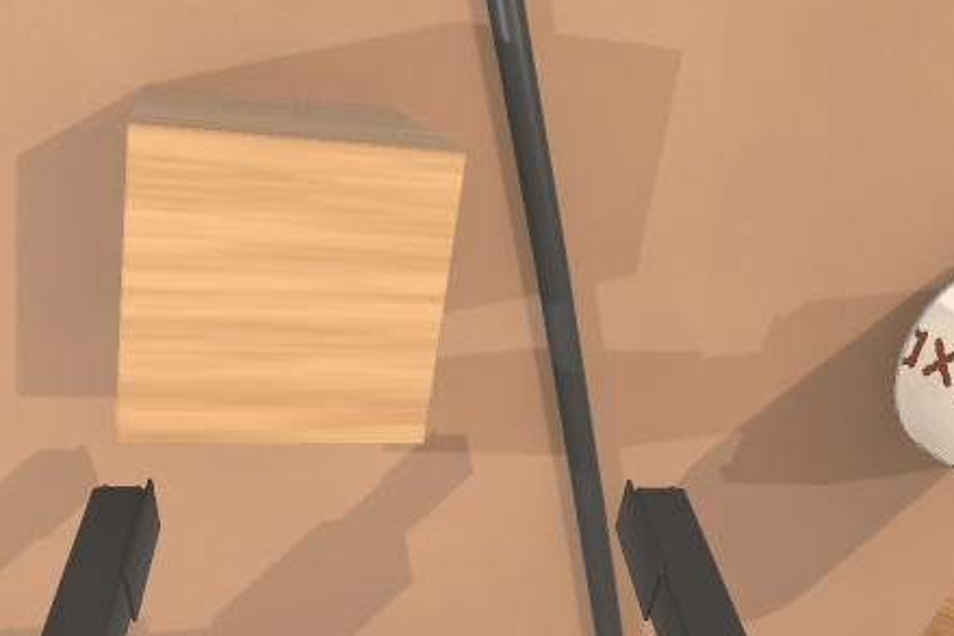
how far r the fingers from the block located at (280, 270)
In cm, please.
5.0 cm
how much further does the gripper need to advance to be level with the surface at (534, 613)
In cm, please.
2.5 cm
what sideways move puts the gripper in line with the surface at (534, 613) (cm)?
3.6 cm to the right
To aim at the surface at (534, 613), must I shift up or down in what my camera sees?
down
